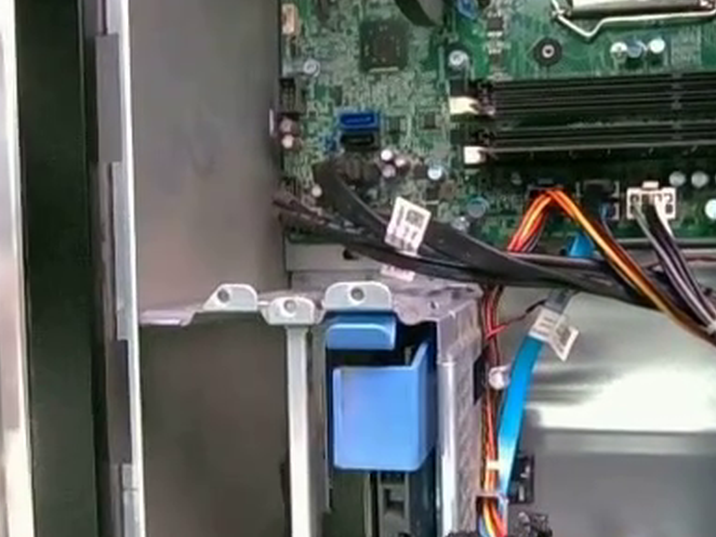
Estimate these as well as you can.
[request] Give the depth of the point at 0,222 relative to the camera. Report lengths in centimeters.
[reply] about 40.9 centimeters
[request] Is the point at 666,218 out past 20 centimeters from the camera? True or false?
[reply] true
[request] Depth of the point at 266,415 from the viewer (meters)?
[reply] about 0.333 meters
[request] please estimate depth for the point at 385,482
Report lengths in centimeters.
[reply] about 19.2 centimeters
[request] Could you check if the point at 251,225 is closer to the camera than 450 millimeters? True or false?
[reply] true
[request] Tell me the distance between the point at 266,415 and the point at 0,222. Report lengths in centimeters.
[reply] about 18.8 centimeters
